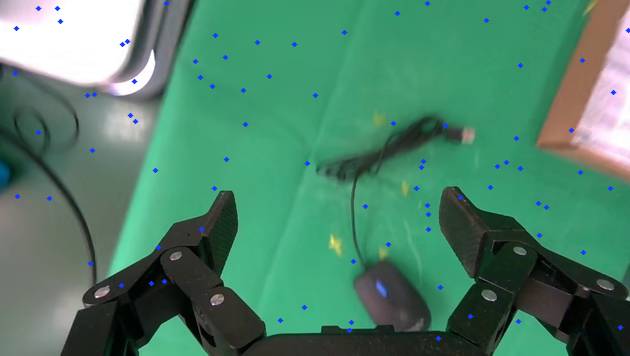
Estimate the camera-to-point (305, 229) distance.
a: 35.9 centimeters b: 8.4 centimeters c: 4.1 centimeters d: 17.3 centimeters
a
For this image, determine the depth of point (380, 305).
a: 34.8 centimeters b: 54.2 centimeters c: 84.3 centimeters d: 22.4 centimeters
a
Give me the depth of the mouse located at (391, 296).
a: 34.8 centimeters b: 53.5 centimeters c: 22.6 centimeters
a
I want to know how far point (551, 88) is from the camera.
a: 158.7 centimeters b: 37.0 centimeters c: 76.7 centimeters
b
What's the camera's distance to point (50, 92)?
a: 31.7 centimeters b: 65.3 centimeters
a
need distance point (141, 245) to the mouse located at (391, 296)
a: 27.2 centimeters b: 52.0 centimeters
a
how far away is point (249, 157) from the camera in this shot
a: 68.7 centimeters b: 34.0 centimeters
b
